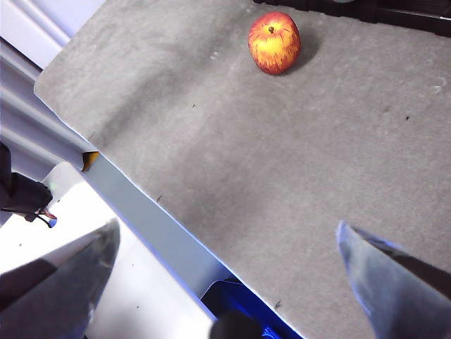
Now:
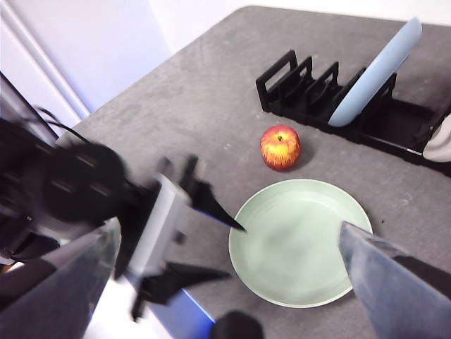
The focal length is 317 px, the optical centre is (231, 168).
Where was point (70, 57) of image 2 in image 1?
out of view
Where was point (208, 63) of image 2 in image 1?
out of view
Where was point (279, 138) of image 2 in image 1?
[270, 29]
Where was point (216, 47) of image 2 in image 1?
out of view
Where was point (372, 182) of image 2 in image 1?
[393, 70]
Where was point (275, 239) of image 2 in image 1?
[274, 157]
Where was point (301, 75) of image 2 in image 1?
out of view
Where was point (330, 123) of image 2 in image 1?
[336, 0]
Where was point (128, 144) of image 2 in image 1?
[107, 71]
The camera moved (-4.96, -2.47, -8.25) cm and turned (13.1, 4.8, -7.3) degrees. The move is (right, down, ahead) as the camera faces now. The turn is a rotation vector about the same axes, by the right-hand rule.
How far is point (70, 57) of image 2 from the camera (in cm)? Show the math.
Same point in image 1: out of view, so can't triangulate
Depth by eye ≈ 135.8 cm
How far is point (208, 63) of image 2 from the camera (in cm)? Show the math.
Same point in image 1: out of view, so can't triangulate
Depth by eye ≈ 89.1 cm
